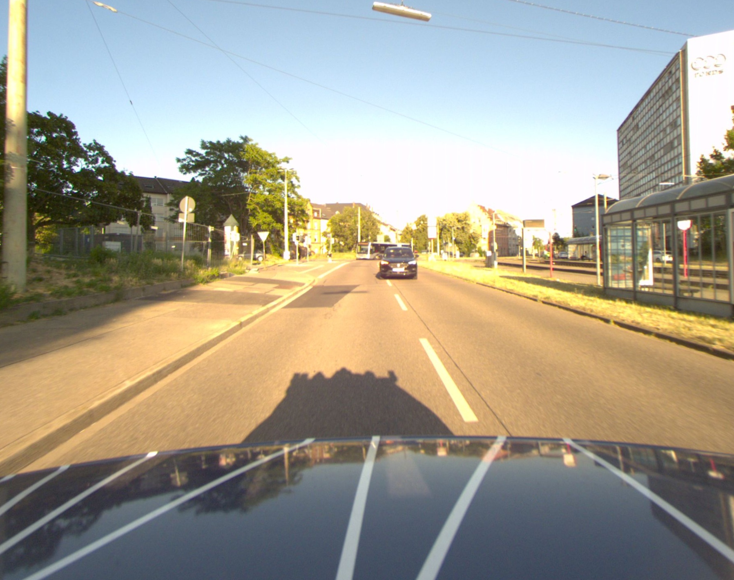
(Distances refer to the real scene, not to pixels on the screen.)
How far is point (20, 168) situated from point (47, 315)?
3.12 meters

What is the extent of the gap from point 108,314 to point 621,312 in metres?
11.8

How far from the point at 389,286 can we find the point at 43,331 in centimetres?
1082

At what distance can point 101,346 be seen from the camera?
611 cm

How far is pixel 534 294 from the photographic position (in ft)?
38.6

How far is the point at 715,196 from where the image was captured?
7.39 metres

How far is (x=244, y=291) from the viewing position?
13117mm

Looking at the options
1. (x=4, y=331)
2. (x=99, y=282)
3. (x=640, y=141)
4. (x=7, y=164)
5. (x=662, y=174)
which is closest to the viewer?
(x=4, y=331)

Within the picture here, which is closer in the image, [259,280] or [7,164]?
[7,164]

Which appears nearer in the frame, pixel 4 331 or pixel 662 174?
pixel 4 331

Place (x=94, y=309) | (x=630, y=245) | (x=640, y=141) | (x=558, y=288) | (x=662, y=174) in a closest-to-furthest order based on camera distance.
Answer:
(x=94, y=309), (x=630, y=245), (x=558, y=288), (x=662, y=174), (x=640, y=141)

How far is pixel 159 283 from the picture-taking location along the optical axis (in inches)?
455

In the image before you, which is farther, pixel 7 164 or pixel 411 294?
pixel 411 294

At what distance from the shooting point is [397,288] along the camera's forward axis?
14574mm

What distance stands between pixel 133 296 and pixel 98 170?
24.9 metres

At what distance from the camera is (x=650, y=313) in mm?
8566

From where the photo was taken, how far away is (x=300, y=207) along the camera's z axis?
58.6 metres

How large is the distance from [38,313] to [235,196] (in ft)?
168

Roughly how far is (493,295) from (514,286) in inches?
131

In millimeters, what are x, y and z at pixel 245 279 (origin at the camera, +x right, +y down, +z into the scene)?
(-5365, -527, 16652)

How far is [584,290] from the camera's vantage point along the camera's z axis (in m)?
13.0

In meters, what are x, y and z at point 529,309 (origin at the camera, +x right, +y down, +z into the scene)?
(4.12, 0.47, 9.39)

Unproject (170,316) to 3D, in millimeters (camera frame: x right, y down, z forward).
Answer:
(-4335, 557, 8465)
